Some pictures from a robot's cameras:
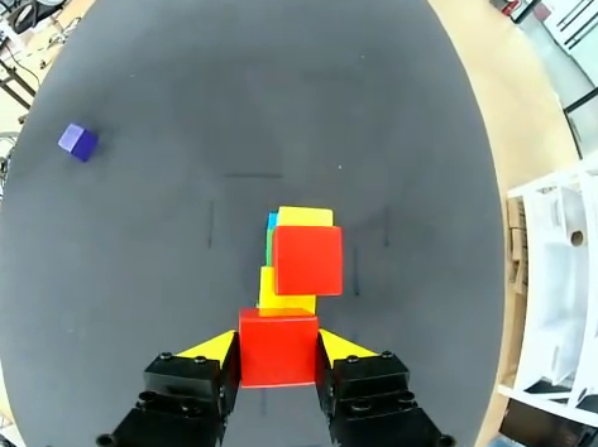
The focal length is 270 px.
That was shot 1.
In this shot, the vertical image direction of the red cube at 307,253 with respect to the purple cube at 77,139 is down.
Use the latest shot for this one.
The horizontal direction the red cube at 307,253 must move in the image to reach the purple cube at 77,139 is left.
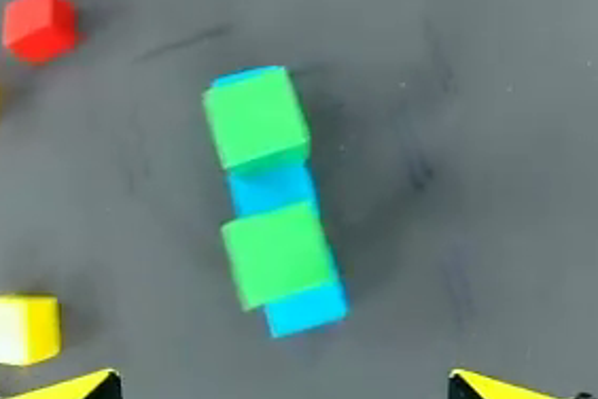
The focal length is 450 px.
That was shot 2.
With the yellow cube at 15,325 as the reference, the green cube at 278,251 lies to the right in the picture.
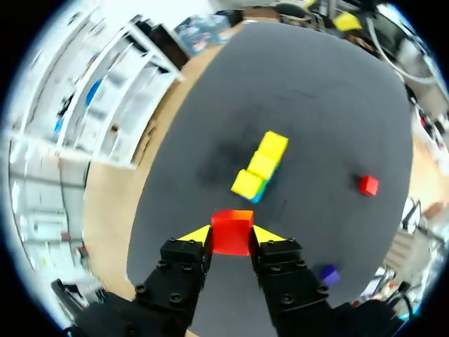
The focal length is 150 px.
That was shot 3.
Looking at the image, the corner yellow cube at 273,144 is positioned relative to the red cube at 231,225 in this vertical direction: up.
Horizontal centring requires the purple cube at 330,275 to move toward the left.
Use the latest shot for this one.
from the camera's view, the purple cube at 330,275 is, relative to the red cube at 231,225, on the right.
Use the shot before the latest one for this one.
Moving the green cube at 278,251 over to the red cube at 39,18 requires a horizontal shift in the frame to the left.
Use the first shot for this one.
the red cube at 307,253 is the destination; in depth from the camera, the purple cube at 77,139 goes closer
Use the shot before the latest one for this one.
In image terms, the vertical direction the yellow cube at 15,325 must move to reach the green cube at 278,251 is up.
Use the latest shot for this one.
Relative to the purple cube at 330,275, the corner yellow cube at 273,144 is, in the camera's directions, 5 in left, 9 in up and 1 in forward.
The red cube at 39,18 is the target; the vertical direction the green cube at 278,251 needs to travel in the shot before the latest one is up.
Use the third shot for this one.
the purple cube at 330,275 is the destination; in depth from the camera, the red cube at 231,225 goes farther
